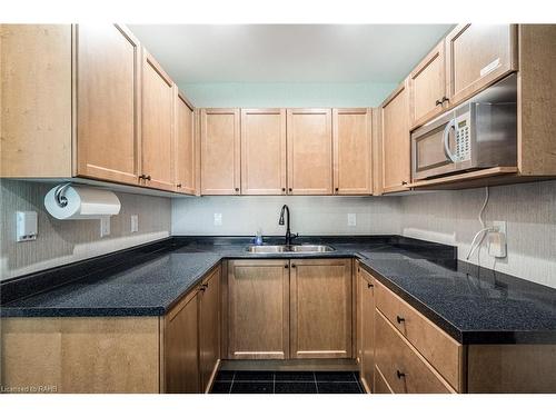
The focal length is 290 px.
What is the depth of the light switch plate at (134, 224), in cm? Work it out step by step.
Endpoints: (134, 214), (134, 232)
True span ~ 12.3 cm
Span in the image = 232 - 214 = 18 px
Distance = focal length * true span / span in the image = 290 * 12.3 / 18 = 198.2 cm
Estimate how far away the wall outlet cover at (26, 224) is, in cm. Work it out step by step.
Endpoints: (26, 210), (26, 241)
True span ~ 12.0 cm
Span in the image = 241 - 210 = 31 px
Distance = focal length * true span / span in the image = 290 * 12.0 / 31 = 112.3 cm
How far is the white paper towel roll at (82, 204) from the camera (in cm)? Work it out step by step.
Endpoints: (43, 202), (120, 201)
True span ~ 31.8 cm
Span in the image = sqrt((120 - 43)**2 + (202 - 201)**2) = 77 px
Distance = focal length * true span / span in the image = 290 * 31.8 / 77 = 119.8 cm
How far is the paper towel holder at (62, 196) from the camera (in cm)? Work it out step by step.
Endpoints: (64, 183), (61, 208)
True span ~ 10.3 cm
Span in the image = sqrt((64 - 61)**2 + (208 - 183)**2) = 25 px
Distance = focal length * true span / span in the image = 290 * 10.3 / 25 = 119.5 cm
